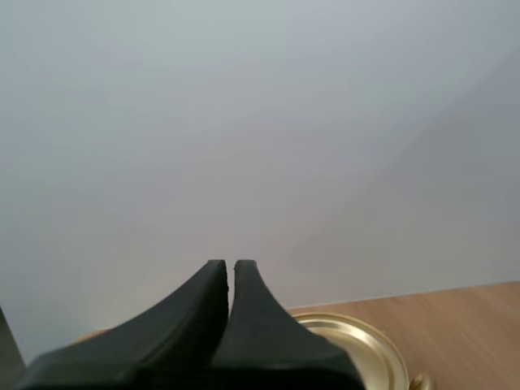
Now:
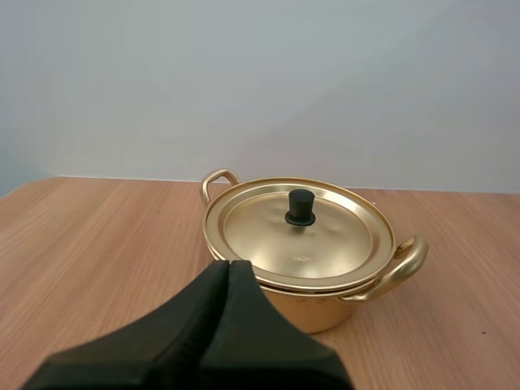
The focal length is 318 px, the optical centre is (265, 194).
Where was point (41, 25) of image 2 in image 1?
[87, 211]
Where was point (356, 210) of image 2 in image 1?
[369, 342]
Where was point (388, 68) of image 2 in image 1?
[372, 196]
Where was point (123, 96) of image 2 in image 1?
[153, 253]
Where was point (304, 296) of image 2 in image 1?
out of view
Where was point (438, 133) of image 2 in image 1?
[432, 239]
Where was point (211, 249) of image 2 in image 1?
out of view
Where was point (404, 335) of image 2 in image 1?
out of view
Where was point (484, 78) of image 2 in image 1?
[457, 189]
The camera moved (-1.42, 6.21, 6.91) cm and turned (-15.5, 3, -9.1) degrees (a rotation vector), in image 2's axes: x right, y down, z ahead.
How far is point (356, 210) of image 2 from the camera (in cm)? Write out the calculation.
Same point in image 1: (369, 342)
Lens distortion: small
Without the rotation = (369, 342) rotated by (15.5, -3, 9.1) degrees = (327, 258)
Shift in y = 258 − 210 = 48 px
Pixels from centre = 258 − 194 = 64 px
Depth = (focal length × move down − pixels from centre × move ahead) ÷ shift = (318 × 6.21 − 64 × 6.91) ÷ 48 = (1974.78 − 442.24) ÷ 48 = 1532.54 ÷ 48 = 31.9 cm
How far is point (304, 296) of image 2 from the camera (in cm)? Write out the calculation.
Same point in image 1: out of view, so can't triangulate
Estimated depth ≈ 21.1 cm
